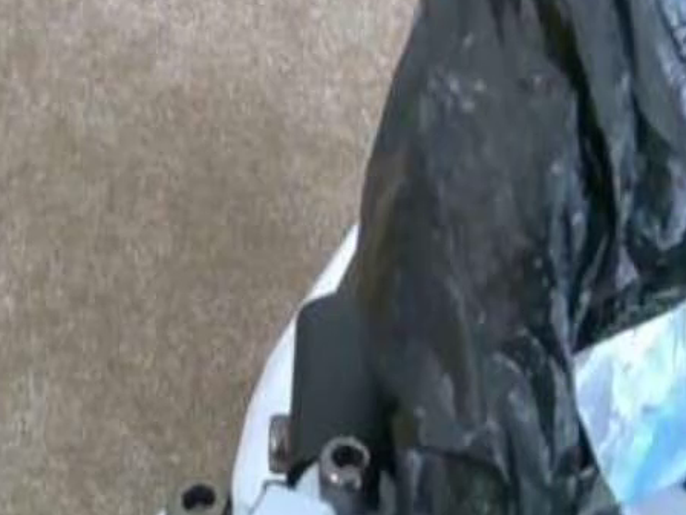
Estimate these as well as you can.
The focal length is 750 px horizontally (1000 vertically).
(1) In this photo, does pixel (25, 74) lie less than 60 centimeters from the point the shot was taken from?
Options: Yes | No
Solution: Yes
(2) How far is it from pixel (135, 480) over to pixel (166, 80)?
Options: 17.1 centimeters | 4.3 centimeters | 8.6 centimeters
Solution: 17.1 centimeters
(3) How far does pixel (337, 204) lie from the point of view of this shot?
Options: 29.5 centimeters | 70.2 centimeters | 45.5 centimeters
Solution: 45.5 centimeters
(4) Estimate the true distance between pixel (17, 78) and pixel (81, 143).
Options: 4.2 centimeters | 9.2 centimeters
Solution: 4.2 centimeters
